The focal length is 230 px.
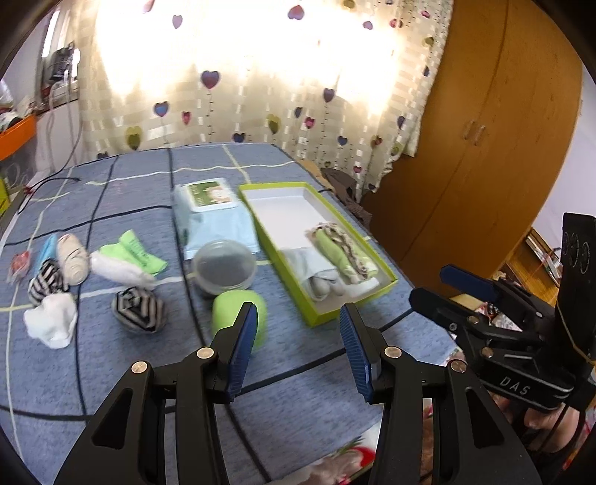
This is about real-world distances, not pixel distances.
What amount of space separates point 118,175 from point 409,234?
118.4cm

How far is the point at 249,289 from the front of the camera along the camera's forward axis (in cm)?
28.9

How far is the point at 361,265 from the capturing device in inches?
12.65

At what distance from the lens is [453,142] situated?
0.733 m

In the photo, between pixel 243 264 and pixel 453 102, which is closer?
pixel 243 264

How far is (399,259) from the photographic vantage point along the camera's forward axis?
44.63 inches

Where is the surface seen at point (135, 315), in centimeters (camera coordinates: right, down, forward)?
(-16.7, 6.7, 18.9)

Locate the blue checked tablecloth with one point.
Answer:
(107, 363)

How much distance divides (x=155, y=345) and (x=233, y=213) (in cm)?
19.0

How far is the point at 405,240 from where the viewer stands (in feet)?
3.532

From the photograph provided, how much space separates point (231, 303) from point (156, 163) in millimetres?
473

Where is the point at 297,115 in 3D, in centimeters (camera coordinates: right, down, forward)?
(0.4, -47.4, 70.6)

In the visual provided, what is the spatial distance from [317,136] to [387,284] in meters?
0.763

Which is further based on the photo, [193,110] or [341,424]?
[193,110]

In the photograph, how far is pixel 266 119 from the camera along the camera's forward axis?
0.715 m

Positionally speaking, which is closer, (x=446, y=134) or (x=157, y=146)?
(x=157, y=146)

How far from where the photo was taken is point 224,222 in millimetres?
280

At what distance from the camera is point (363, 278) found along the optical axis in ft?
1.036
